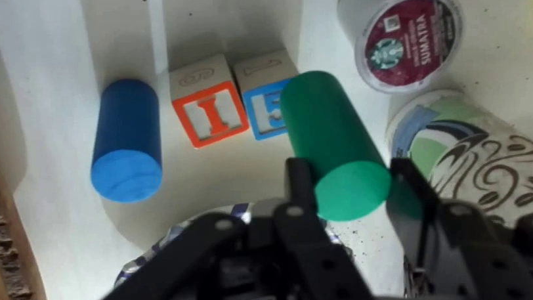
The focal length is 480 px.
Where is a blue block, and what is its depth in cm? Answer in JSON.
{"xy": [125, 142], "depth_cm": 19.7}
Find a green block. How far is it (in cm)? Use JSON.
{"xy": [331, 135], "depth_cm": 16.6}
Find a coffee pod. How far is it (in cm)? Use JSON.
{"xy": [407, 39], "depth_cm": 20.4}
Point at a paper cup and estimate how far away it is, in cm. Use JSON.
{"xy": [512, 161], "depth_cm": 21.2}
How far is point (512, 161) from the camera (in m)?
0.211
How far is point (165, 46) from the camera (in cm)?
23.4
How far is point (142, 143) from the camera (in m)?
0.200
